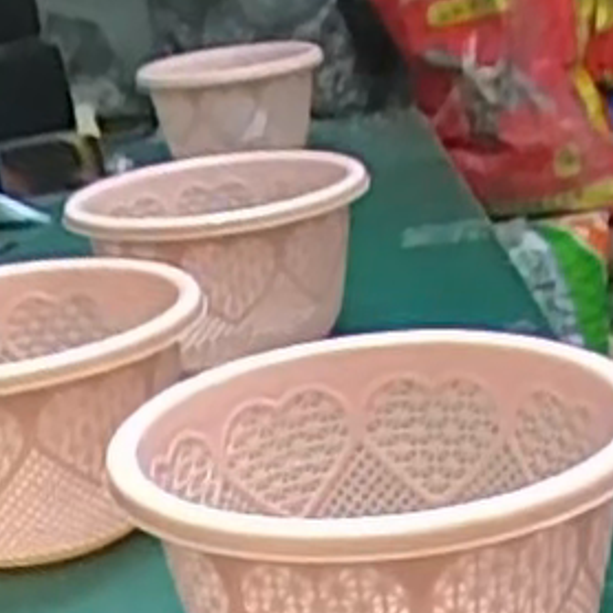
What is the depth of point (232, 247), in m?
0.689
